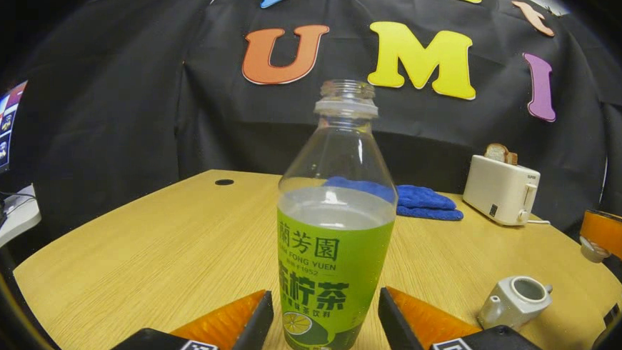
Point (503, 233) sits 0.328 meters from the camera.
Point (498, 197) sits 0.379 meters from the camera.
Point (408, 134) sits 0.591 meters from the camera.
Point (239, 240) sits 0.292 meters from the camera.
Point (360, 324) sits 0.116 meters from the camera.
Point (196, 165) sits 0.766 meters from the camera.
